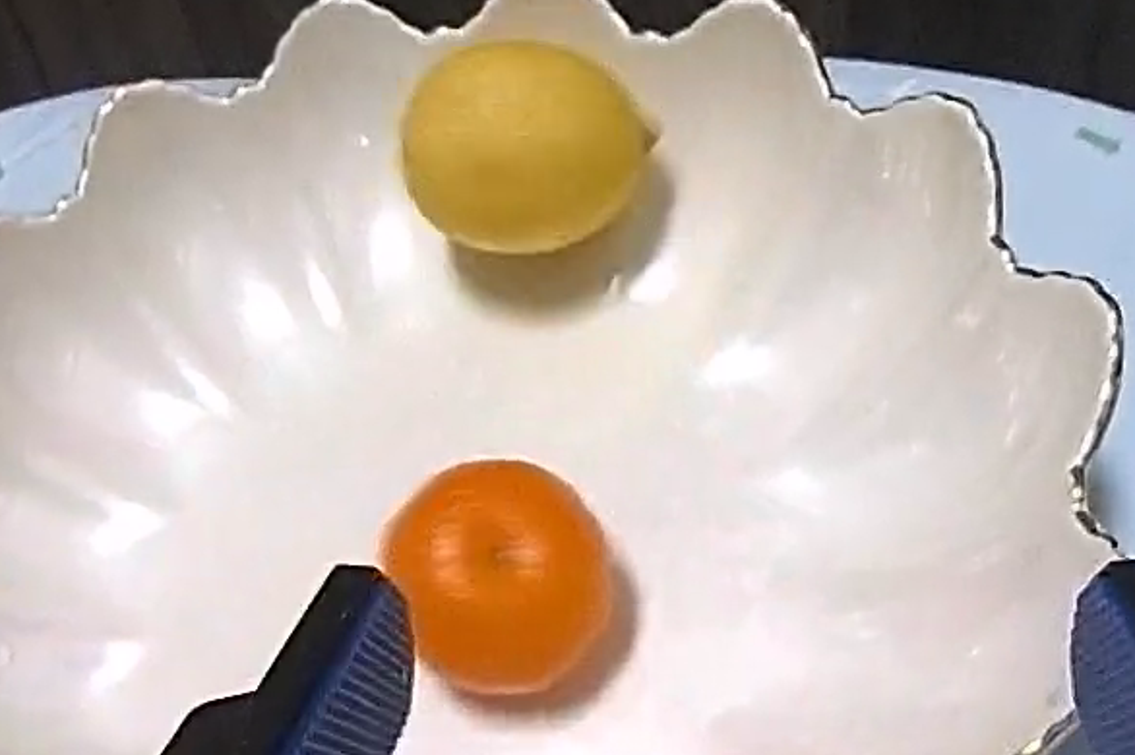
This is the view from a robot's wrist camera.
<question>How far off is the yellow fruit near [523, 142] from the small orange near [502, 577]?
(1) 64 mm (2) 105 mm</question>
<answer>(2) 105 mm</answer>
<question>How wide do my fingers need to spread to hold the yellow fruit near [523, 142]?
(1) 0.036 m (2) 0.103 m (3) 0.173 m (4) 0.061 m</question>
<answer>(4) 0.061 m</answer>
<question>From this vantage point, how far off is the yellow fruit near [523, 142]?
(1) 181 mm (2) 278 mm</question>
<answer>(2) 278 mm</answer>
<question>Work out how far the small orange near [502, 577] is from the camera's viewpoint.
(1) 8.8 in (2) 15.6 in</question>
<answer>(1) 8.8 in</answer>
